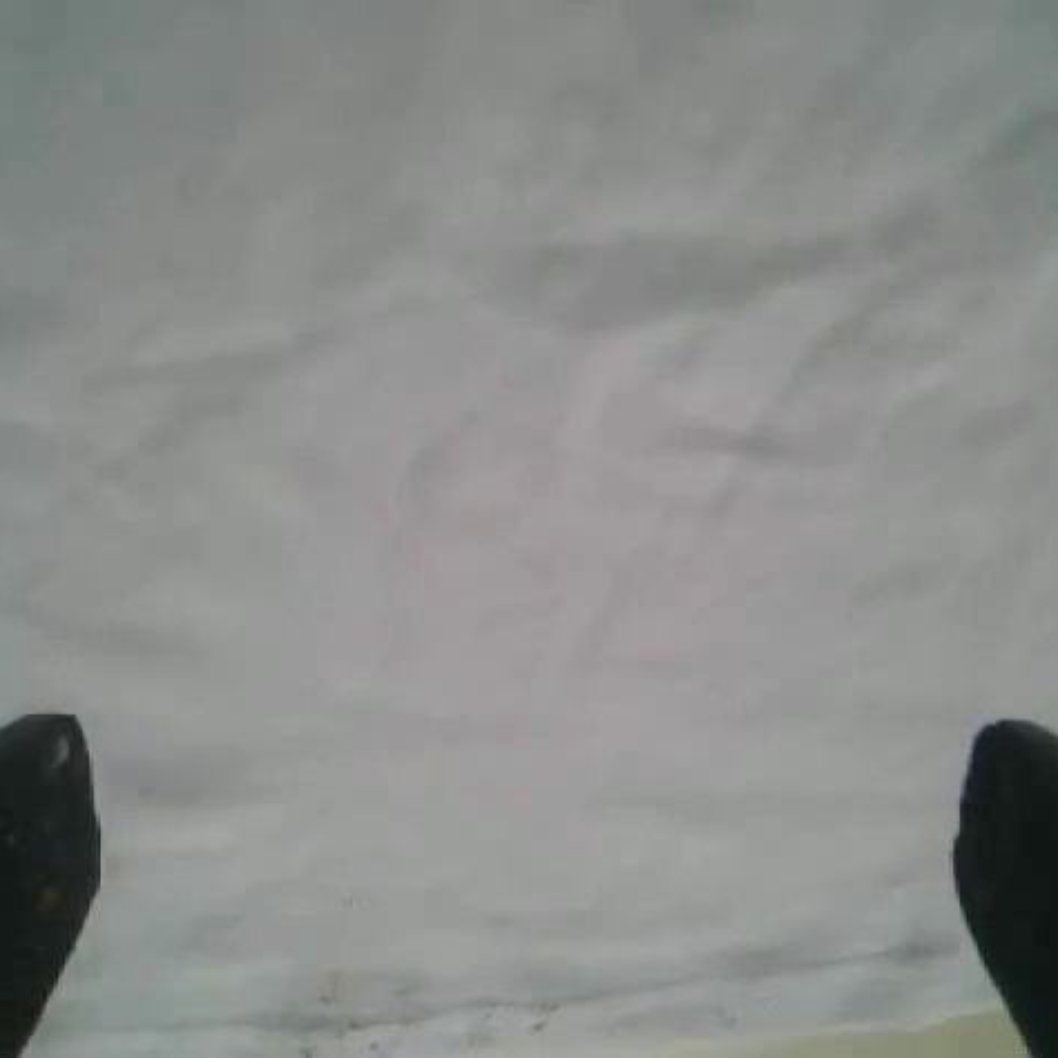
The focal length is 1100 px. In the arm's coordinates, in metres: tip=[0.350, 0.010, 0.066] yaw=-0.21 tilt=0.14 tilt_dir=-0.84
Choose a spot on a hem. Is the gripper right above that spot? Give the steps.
Hem: pixel (532, 1016)
Going straight down, the gripper lands at: (466, 477)
Offset right in the image ≈ 0.015 m
Offset up in the image ≈ -0.126 m
Image right, in the arm's axes = (cos(yaw), sin(yaw)) = (cos(-0.21), sin(-0.21)) = (0.978, -0.208)
Image up, in the arm's axes = (-sin(yaw), cos(yaw)) = (0.208, 0.978)
Move = offset right · image right + offset up · image up = 0.015 · (0.978, -0.208) + (-0.126) · (0.208, 0.978) = (-0.012, -0.126) m
Goal = tip + move = (0.350, 0.010) + (-0.012, -0.126) = (0.338, -0.116) m
Length of the move = √((-0.012)² + (-0.126)²) = 0.127 m
Lined up (within 0.02 m)? 0.127 ≥ 0.02, so no
